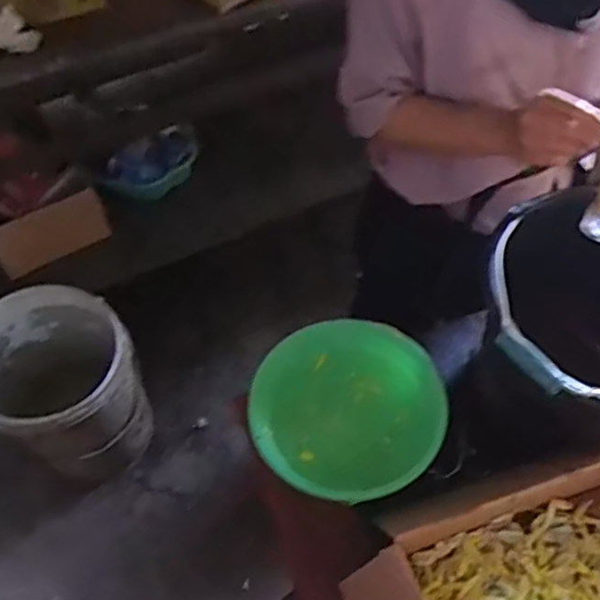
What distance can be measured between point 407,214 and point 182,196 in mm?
676

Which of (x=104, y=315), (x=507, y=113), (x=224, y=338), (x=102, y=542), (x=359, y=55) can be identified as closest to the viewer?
(x=507, y=113)

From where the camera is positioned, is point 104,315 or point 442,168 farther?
point 104,315

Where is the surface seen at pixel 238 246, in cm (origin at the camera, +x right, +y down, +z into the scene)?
(-14.8, -12.1, 168.9)

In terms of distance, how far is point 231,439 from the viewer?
152.5 cm

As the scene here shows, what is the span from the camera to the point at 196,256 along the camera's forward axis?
1664 millimetres

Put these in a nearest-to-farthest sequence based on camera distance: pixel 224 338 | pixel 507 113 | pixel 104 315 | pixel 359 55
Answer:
1. pixel 507 113
2. pixel 359 55
3. pixel 104 315
4. pixel 224 338

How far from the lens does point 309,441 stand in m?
0.782

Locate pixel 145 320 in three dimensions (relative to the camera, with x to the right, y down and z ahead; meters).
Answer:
(-0.367, 0.060, 1.621)

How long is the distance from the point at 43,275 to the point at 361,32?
980 mm

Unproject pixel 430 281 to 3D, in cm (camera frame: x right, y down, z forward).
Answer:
(21.4, -2.7, 107.7)

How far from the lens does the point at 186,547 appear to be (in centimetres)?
153.7

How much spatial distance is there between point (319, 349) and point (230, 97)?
2.496 ft

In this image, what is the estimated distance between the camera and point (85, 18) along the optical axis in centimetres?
117.1

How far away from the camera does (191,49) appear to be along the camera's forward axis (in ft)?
4.097

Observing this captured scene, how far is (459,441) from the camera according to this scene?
0.841 metres

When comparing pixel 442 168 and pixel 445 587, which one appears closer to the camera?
pixel 445 587

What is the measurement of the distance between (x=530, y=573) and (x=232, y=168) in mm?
1132

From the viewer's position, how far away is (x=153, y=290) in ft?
5.296

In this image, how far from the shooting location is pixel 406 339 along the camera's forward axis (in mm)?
813

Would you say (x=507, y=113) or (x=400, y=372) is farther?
(x=400, y=372)

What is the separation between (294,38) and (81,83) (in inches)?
15.98

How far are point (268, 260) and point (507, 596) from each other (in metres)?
1.152
